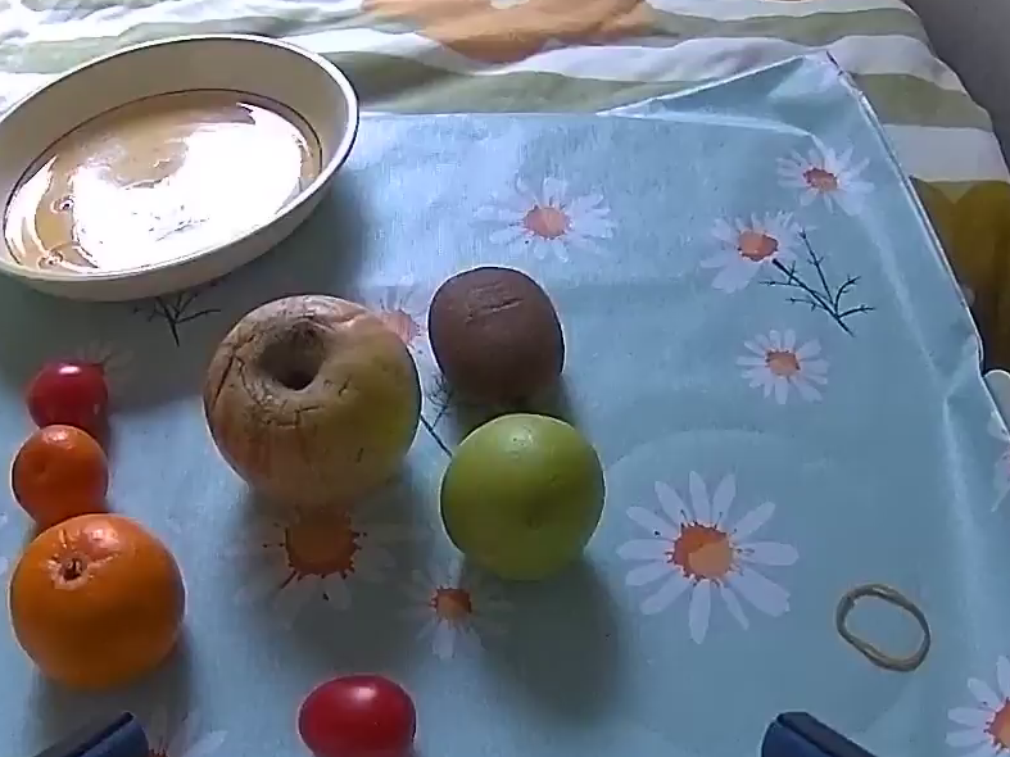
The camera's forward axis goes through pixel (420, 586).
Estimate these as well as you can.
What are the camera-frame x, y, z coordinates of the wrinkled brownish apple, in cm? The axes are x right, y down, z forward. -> -4.3, -3.2, 30.0
